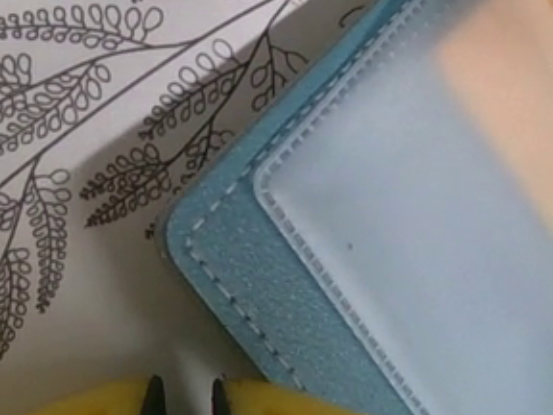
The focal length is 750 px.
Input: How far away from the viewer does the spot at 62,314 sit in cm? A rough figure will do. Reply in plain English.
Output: The spot at 62,314 sits about 9 cm away.
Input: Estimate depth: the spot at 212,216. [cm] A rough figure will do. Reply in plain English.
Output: 9 cm from the camera.
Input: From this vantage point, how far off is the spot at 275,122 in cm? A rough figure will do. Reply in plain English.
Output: The camera is 10 cm from the spot at 275,122.
